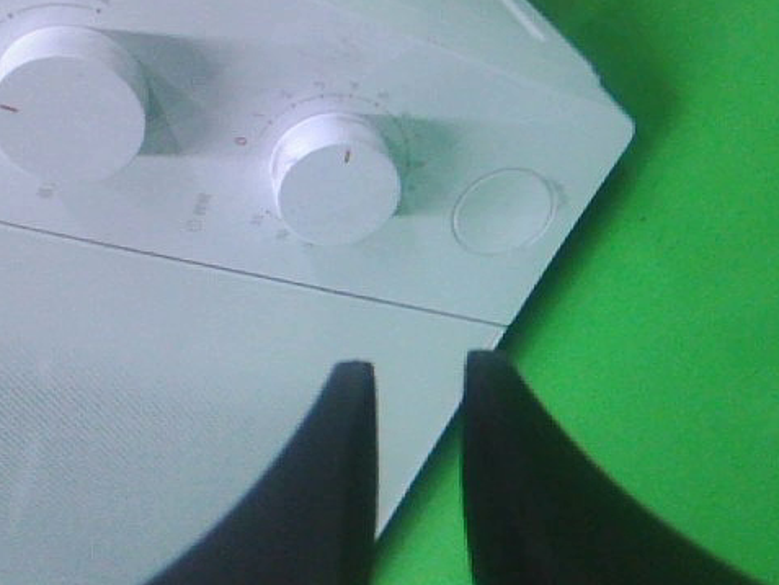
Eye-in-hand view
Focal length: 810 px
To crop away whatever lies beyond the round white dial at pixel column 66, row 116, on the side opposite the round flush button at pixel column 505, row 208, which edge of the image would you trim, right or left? left
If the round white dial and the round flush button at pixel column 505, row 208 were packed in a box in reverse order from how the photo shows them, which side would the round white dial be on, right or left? right
